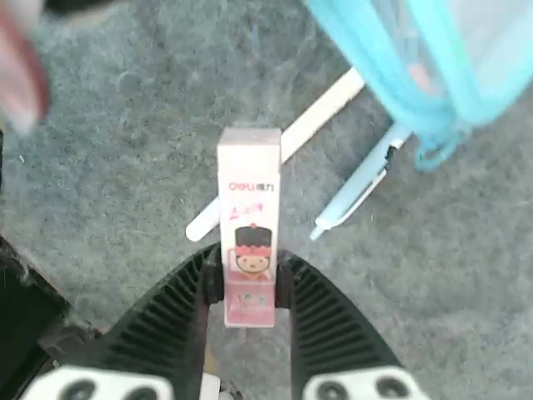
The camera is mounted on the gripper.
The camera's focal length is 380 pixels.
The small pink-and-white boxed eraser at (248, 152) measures 1.7 centimetres across.
